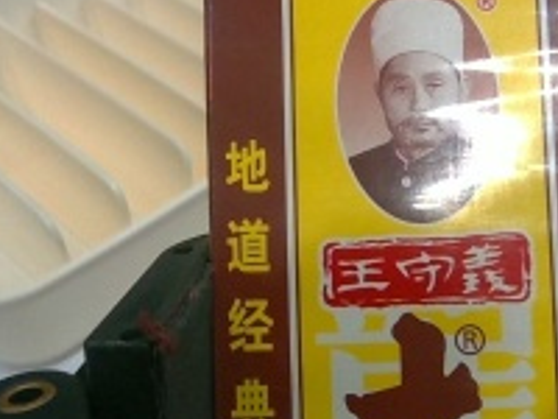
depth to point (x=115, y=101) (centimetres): 24.8
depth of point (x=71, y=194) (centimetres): 23.6
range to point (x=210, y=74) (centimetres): 8.2
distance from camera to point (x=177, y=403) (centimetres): 6.6
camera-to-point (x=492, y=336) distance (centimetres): 7.1
